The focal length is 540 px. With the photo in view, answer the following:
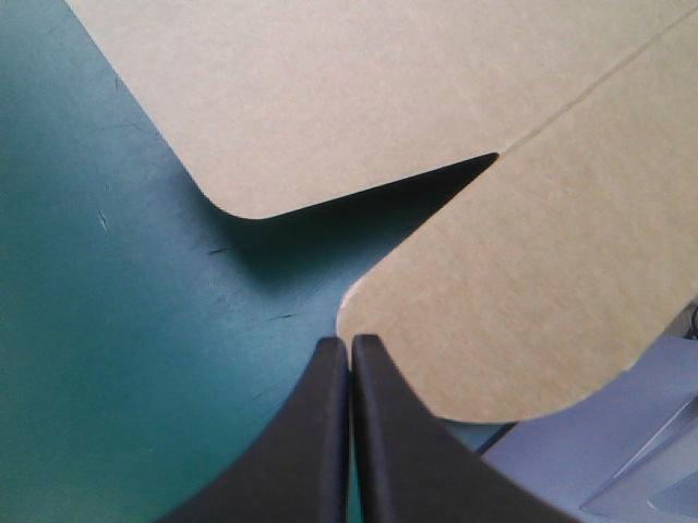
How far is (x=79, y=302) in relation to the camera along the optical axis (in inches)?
8.72

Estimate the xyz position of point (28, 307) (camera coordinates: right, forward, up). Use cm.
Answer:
(-12.7, 21.9, -2.9)

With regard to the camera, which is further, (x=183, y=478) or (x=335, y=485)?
(x=183, y=478)

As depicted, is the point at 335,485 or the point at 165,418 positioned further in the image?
the point at 165,418

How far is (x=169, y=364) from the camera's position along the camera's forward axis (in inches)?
8.56

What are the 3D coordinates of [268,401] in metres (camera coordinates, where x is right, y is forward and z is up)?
(-0.030, 0.216, -0.067)

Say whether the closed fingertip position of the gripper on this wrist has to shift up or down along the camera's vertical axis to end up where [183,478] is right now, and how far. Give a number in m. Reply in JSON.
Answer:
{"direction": "down", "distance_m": 0.061}

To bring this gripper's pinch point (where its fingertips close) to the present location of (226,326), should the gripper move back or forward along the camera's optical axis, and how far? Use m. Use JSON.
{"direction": "forward", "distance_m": 0.104}

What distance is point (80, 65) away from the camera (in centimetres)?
25.8

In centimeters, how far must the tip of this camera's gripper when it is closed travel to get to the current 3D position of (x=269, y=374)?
10.8

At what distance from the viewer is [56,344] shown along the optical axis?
215mm

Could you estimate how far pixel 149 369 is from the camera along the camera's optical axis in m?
0.22

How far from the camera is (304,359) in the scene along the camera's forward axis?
22.3 cm

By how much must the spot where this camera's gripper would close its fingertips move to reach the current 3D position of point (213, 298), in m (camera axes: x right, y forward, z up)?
(-0.057, 0.107, 0.005)

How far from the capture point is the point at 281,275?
0.23 meters

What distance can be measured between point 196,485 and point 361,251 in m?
0.11

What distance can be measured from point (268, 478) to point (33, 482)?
0.18 m

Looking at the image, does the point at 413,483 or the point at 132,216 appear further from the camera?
the point at 132,216

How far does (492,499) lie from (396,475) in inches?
0.47

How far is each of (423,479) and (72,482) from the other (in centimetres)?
18.5

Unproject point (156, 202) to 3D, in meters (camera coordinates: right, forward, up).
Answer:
(-0.083, 0.239, 0.014)

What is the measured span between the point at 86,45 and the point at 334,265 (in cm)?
16.1

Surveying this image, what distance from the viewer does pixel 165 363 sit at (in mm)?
217

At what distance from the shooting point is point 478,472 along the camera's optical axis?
6.8cm

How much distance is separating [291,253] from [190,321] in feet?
0.17
